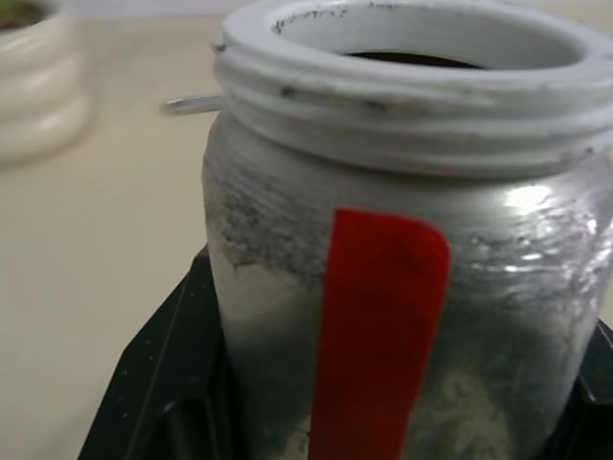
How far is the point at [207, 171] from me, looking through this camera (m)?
0.062 m.

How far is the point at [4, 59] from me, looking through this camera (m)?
0.286 m.

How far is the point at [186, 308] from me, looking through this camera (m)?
0.070 m.

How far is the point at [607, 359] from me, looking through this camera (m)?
0.064 m.

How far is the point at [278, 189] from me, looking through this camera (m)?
0.056 m.

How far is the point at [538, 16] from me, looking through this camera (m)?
0.063 m.

